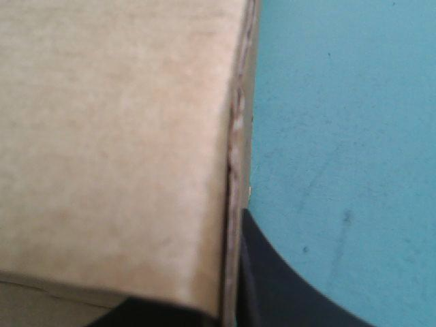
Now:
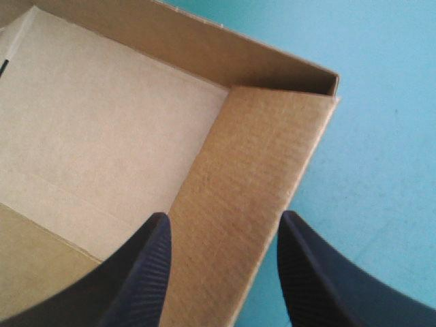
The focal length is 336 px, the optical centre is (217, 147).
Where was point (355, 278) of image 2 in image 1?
on the gripper
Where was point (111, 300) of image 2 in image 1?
on the gripper
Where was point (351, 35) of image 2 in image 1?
out of view
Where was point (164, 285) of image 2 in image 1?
on the gripper
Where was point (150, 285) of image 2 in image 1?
on the gripper
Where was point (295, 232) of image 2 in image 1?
on the gripper
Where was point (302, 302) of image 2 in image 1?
on the gripper
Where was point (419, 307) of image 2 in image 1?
on the gripper
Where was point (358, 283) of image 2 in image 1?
on the gripper
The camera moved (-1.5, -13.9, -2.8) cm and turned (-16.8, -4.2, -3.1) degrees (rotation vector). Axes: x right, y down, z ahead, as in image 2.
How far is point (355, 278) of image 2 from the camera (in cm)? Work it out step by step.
In image 1: it moves with the camera, so can't triangulate
Depth by eye ≈ 7.7 cm
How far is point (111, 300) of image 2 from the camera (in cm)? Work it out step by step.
In image 1: it moves with the camera, so can't triangulate
Depth by eye ≈ 6.8 cm
